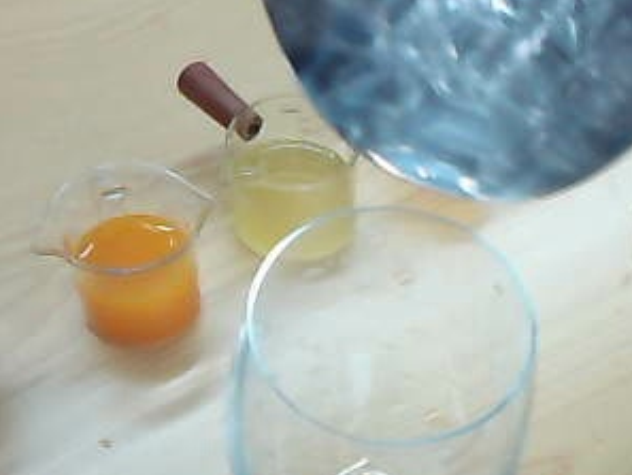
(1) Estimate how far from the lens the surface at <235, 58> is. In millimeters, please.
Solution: 566
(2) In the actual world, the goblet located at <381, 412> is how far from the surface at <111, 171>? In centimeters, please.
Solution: 18.8
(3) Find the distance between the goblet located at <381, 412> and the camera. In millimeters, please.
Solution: 422
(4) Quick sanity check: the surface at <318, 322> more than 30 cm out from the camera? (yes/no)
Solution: yes
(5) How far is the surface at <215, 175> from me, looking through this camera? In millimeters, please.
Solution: 509
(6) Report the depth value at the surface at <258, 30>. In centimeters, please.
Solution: 58.2
